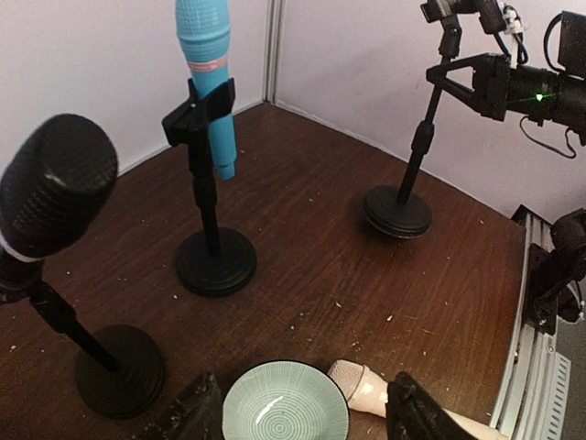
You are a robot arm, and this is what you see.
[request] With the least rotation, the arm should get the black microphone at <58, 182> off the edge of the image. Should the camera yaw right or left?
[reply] right
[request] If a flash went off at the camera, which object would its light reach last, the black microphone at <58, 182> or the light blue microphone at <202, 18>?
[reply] the light blue microphone
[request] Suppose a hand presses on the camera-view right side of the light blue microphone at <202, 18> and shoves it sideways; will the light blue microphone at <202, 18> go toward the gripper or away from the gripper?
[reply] away from the gripper
